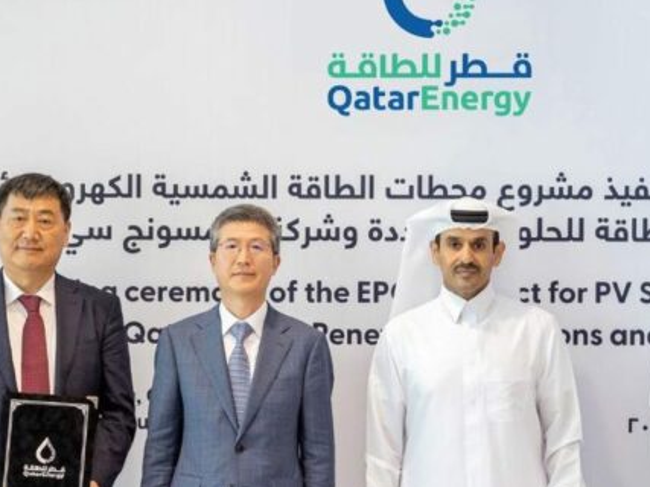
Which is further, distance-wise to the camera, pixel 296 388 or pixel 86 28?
pixel 86 28

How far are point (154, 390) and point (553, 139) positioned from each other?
168 centimetres

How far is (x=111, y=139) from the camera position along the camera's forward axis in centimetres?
527

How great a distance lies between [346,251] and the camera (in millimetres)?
5188

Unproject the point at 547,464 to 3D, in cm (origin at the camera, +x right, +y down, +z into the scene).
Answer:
(72, 72, 466)

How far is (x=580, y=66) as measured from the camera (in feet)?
16.9

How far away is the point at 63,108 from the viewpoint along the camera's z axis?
17.4 ft

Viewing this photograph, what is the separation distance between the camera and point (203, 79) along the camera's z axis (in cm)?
527

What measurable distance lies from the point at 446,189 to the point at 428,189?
0.21ft

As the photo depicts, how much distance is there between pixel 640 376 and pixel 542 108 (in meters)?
1.01

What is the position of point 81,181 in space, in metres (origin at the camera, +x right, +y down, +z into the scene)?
(-0.86, -0.22, 5.25)

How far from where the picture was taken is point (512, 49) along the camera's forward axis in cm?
518

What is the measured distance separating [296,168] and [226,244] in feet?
2.35

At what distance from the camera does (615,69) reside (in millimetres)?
5158

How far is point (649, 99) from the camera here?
5.14 m

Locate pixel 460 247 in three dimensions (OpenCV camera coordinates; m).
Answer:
(0.43, 0.01, 4.64)

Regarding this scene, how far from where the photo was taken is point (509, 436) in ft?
15.1

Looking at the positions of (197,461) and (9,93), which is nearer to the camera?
(197,461)

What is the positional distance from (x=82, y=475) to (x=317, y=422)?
28.3 inches

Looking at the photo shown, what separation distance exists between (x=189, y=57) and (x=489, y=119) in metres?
1.09
